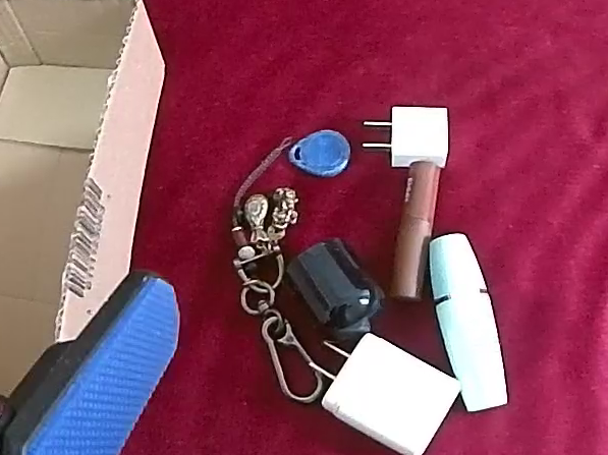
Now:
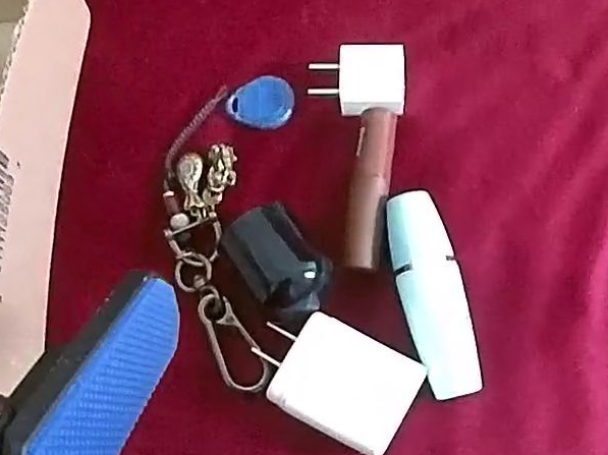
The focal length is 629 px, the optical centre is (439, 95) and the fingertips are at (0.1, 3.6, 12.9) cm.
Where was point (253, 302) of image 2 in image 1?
[314, 324]
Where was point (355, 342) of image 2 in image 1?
[400, 360]
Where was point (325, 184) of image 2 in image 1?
[377, 225]
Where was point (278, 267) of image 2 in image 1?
[337, 294]
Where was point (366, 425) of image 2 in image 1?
[406, 432]
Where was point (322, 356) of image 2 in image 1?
[370, 371]
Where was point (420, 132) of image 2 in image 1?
[460, 182]
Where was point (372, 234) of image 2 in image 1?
[416, 269]
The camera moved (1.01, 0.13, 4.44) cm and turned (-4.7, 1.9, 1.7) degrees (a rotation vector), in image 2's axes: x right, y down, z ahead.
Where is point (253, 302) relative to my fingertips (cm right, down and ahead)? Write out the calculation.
Match in image 1: (314, 324)
Lens distortion: too large to triangulate
Depth ≈ 23.0 cm
Right of the camera ≈ -7.3 cm
Down from the camera ≈ 8.2 cm
Offset = (right, down, depth) - fingertips = (-7.3, 8.2, 23.0) - (0.1, 3.6, 12.9) = (-7.4, 4.6, 10.1) cm
Between the fingers? no
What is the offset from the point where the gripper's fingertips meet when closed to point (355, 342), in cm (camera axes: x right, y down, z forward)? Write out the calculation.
Match in image 1: (400, 360)
Lens distortion: too large to triangulate
Depth ≈ 22.8 cm
Right of the camera ≈ -3.2 cm
Down from the camera ≈ 9.6 cm
Offset = (right, down, depth) - fingertips = (-3.2, 9.6, 22.8) - (0.1, 3.6, 12.9) = (-3.3, 6.0, 9.9) cm
Between the fingers? no
